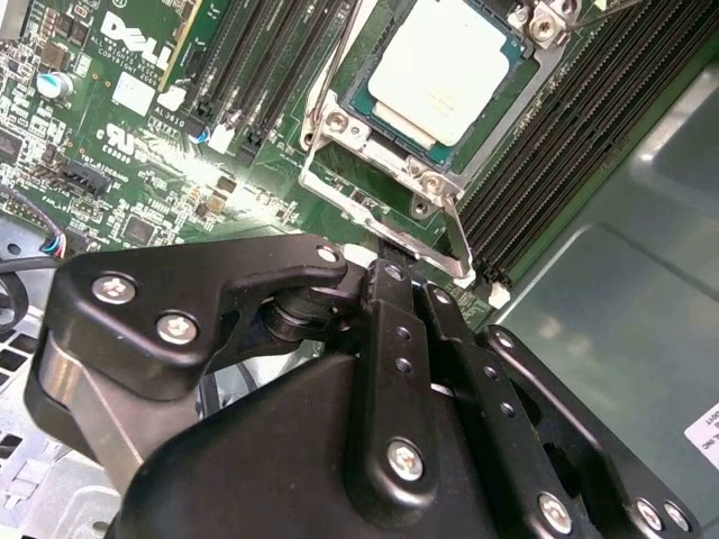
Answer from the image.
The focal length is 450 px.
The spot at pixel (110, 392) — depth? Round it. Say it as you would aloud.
seven centimetres
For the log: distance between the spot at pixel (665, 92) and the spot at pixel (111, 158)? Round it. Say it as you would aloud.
twenty-three centimetres
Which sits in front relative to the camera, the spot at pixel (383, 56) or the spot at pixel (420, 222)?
the spot at pixel (383, 56)
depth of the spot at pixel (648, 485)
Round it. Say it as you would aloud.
nine centimetres
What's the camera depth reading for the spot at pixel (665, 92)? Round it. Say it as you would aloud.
eighteen centimetres
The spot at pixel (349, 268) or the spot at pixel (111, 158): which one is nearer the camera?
the spot at pixel (349, 268)
